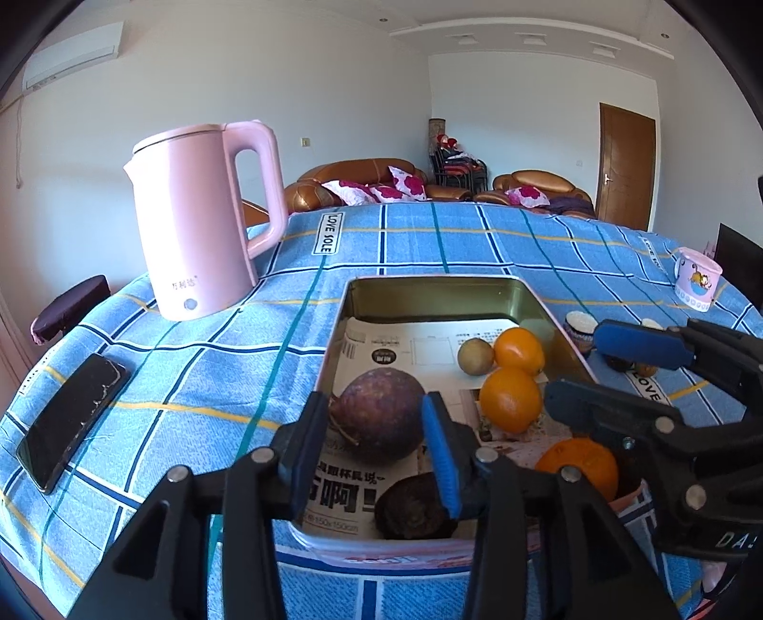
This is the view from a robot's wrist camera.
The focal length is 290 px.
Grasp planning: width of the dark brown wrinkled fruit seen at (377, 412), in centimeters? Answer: about 4.4 centimetres
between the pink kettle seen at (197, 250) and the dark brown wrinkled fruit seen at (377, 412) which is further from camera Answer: the pink kettle
